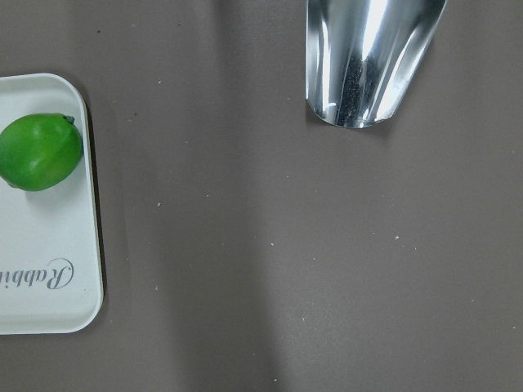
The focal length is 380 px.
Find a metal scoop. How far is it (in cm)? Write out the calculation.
Position in the image: (368, 45)
Edge pixels: (306, 64), (418, 64)
Span in the image = 418 - 306 = 112 px
Real span ≈ 8.2 cm
Distance from the camera = focal length * real span / span in the image = 380 * 8.2 / 112 = 27.8 cm
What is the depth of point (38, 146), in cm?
28.4
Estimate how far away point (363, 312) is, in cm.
32.3
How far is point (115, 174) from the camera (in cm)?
33.0
